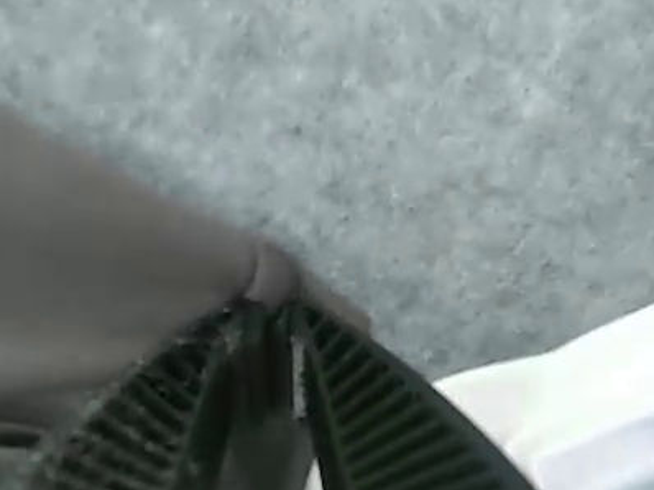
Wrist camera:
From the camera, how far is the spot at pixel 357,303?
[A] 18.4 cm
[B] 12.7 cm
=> [B]
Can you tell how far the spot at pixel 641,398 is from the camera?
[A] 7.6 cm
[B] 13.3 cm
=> [B]
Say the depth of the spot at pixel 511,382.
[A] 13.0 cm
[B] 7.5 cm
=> [A]
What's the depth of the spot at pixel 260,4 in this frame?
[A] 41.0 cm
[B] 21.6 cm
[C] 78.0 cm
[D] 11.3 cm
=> [D]
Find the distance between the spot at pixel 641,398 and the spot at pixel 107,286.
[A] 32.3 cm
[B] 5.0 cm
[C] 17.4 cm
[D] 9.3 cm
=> [D]
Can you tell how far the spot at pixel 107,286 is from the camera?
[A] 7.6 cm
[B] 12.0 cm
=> [B]
